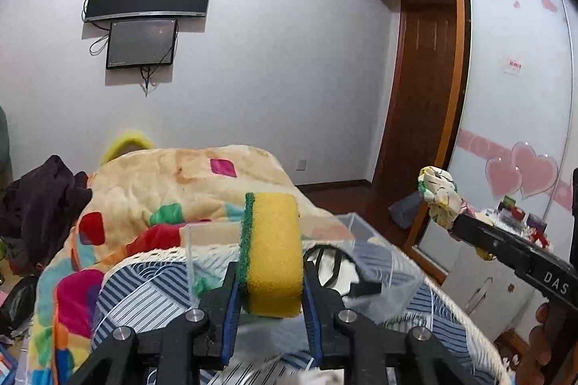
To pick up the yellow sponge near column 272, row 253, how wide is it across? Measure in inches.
1.1 inches
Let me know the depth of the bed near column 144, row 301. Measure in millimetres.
251 millimetres
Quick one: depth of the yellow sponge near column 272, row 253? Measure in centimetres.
11.0 centimetres
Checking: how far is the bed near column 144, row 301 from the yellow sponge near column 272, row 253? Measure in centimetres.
22.7 centimetres
